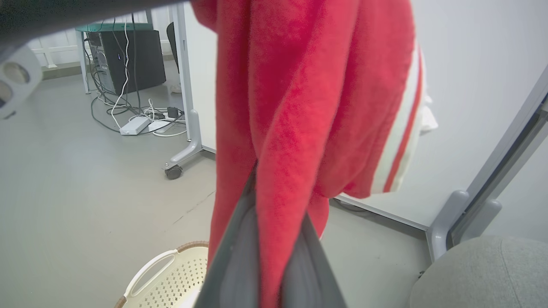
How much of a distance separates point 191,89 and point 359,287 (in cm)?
89.8

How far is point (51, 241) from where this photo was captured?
1.970 feet

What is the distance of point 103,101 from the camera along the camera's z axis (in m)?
1.562

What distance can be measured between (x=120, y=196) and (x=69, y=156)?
452 mm

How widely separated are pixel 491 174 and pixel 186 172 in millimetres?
1033

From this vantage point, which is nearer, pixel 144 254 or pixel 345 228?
pixel 144 254

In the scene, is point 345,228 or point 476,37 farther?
point 345,228

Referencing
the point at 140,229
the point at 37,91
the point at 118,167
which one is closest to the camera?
the point at 140,229

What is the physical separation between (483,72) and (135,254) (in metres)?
0.995

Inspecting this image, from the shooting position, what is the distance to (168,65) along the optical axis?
7.963ft

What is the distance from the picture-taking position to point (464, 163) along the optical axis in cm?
53.5

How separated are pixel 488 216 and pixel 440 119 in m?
0.317

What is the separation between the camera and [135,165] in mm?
937

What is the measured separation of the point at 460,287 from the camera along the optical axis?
0.300 m

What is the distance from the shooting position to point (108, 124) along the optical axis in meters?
1.267

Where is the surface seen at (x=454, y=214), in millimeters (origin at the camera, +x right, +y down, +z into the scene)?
(539, 185, 597)

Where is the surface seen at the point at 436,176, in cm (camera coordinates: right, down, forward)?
(46.5, 6.7, 58.0)

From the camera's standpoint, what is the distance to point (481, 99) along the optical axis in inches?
18.18

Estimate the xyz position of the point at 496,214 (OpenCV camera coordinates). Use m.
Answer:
(0.618, 0.170, 0.544)

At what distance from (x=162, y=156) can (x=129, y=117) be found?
1.855 ft

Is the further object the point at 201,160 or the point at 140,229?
the point at 201,160

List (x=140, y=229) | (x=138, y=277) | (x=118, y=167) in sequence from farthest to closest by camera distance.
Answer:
(x=118, y=167), (x=140, y=229), (x=138, y=277)

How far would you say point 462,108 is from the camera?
486 millimetres
